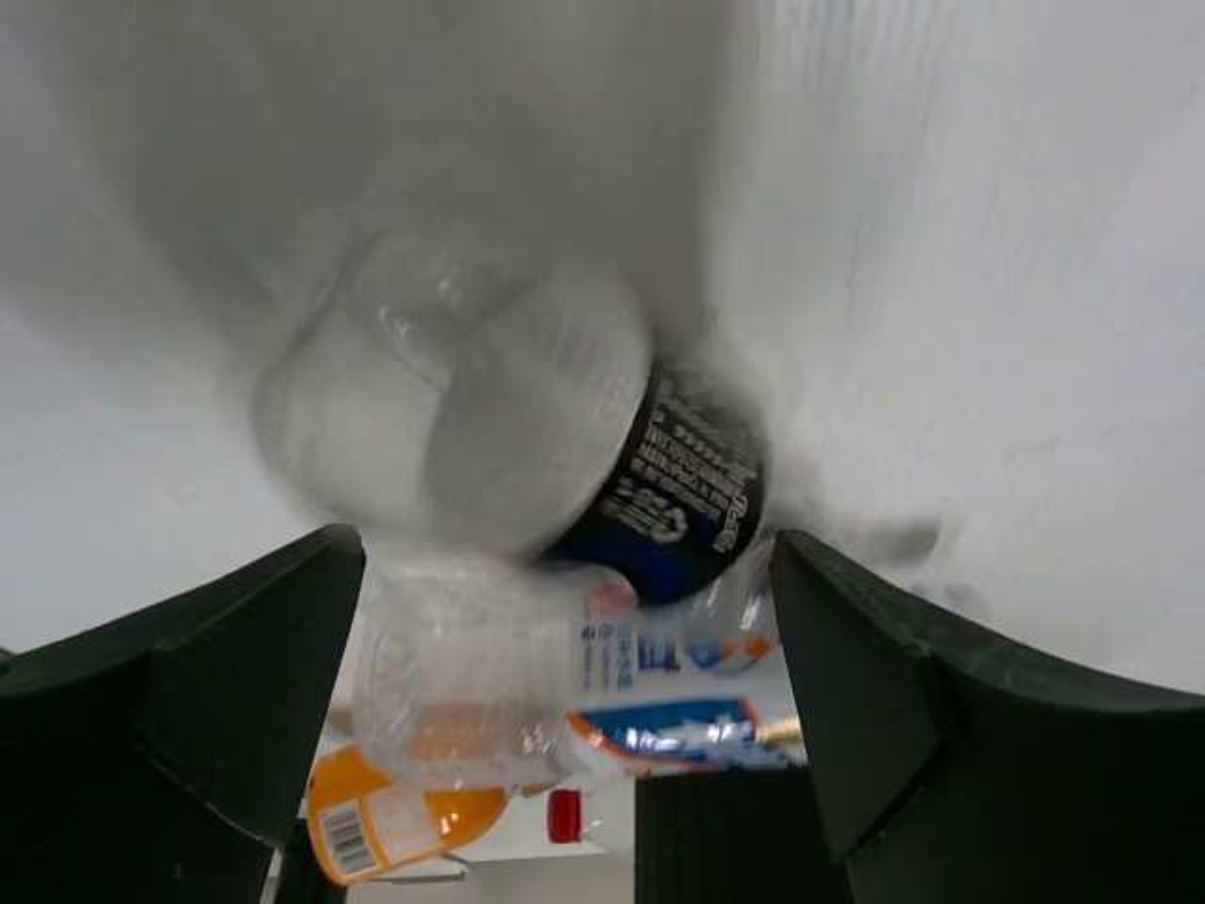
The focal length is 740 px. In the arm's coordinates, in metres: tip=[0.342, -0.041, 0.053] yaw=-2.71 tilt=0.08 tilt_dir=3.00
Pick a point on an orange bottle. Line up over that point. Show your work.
Orange bottle: pixel (373, 823)
Going straight down, the gripper lands at: (553, 376)
Error right in the picture ≈ -0.098 m
Error up in the picture ≈ -0.253 m
Picture right, in the arm's axes = (cos(yaw), sin(yaw)) = (cos(-2.71), sin(-2.71)) = (-0.908, -0.418)
Picture up, in the arm's axes = (-sin(yaw), cos(yaw)) = (0.418, -0.908)
Move = error right × picture right + error up × picture up = -0.098 × (-0.908, -0.418) + (-0.253) × (0.418, -0.908) = (-0.017, 0.271) m
Goal = tip + move = (0.342, -0.041) + (-0.017, 0.271) = (0.325, 0.230) m
Length of the move = √((-0.017)² + 0.271²) = 0.272 m
Already lined up (within 0.02 m)? 0.272 ≥ 0.02, so no
